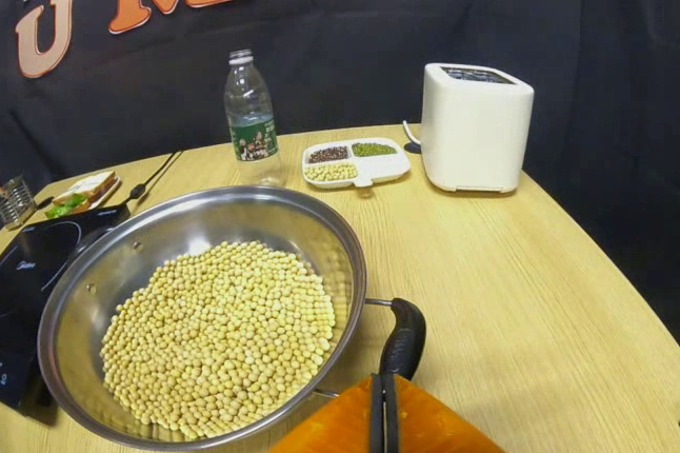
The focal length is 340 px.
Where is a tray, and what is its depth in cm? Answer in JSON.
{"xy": [354, 162], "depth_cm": 47.3}
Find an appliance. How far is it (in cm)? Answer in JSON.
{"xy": [475, 127], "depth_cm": 35.6}
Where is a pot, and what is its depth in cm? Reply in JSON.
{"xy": [207, 327], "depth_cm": 23.3}
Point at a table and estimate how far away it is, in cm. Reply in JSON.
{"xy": [546, 323], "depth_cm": 24.6}
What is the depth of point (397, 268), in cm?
31.3
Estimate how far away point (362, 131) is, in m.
0.643
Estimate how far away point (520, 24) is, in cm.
58.8
